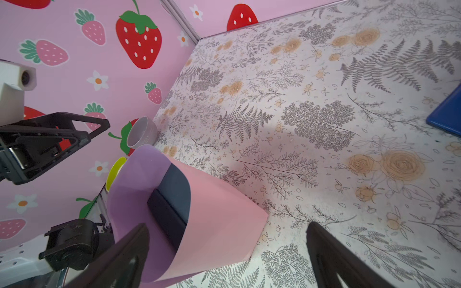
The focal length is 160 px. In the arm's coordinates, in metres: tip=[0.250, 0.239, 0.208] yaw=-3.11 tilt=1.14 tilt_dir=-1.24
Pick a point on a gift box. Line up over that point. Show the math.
Gift box: at (224, 222)
Spot straight below the gripper: (298, 244)
Gap right in the image ≈ -0.045 m
Gap up in the image ≈ 0.015 m
Image right, in the arm's axes = (cos(yaw), sin(yaw)) = (cos(-3.11), sin(-3.11)) = (-1.000, -0.032)
Image up, in the arm's axes = (-sin(yaw), cos(yaw)) = (0.032, -1.000)
Move = gap right * image right + gap up * image up = -0.045 * (-1.000, -0.032) + 0.015 * (0.032, -1.000) = (0.045, -0.014) m
New position = tip + move = (0.250, 0.239) + (0.045, -0.014) = (0.295, 0.225) m
Length of the move = sqrt(0.045^2 + (-0.014)^2) = 0.047 m
Already lined up (within 0.02 m)? 0.047 >= 0.02, so no
